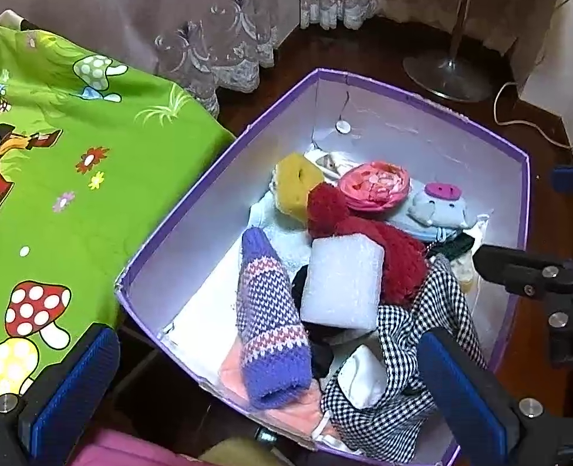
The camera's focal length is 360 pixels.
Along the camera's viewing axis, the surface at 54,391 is 7.0 cm out.
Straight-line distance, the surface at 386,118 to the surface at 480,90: 131.2 cm.
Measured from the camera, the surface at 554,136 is 121.8 cm away.
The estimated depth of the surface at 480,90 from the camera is 133.7 cm.
